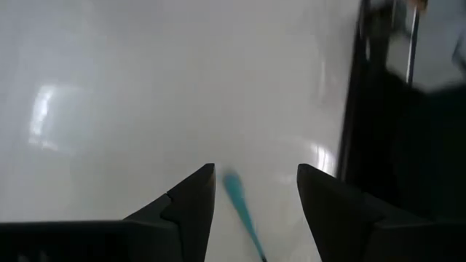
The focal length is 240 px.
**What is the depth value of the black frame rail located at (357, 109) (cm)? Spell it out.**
Thirty-four centimetres

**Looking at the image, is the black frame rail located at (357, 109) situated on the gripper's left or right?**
Right

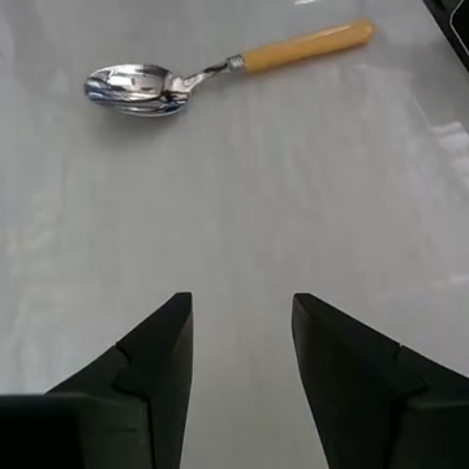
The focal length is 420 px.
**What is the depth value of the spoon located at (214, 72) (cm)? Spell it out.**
Twenty-six centimetres

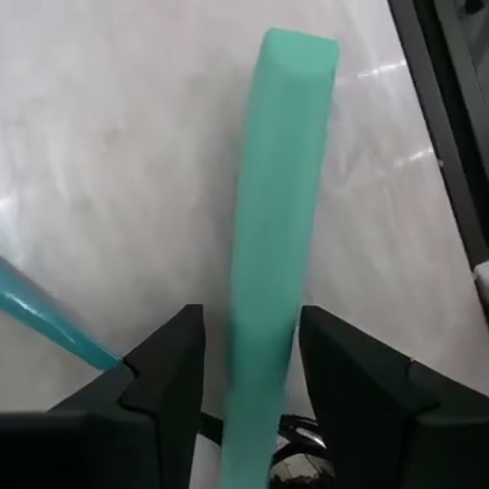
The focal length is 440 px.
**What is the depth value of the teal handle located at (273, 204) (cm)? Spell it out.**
Nine centimetres

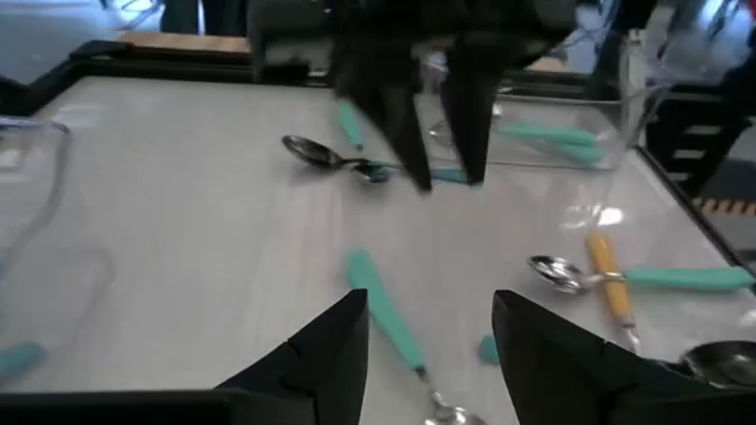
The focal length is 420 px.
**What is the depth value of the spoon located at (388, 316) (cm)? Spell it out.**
Thirty centimetres

